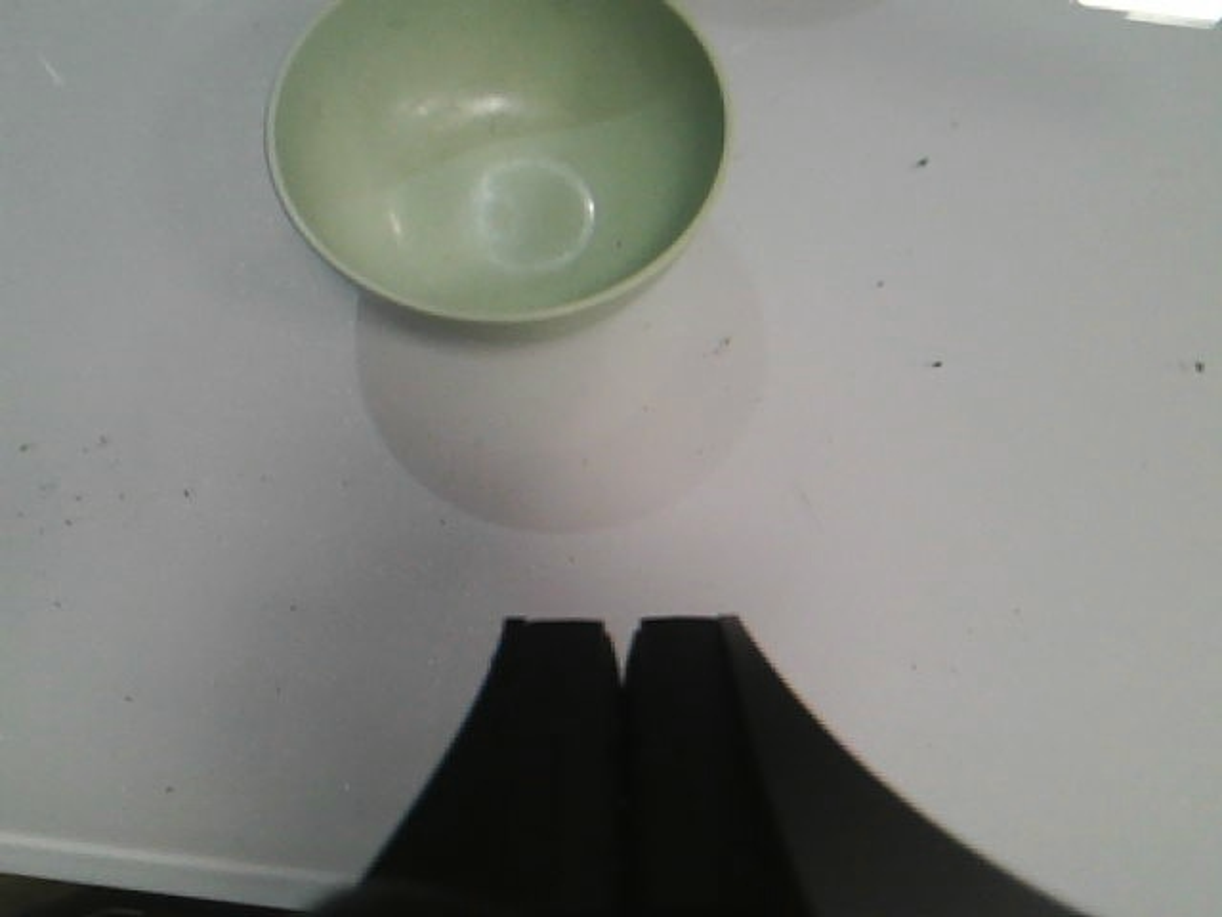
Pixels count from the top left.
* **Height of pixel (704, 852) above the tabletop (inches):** 7.8
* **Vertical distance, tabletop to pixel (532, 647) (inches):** 7.0
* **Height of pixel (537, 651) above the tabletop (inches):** 7.0
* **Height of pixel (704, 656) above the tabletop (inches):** 7.0
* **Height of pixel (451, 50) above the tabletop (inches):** 0.6
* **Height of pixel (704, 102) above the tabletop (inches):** 1.7
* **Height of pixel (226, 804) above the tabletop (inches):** 0.0
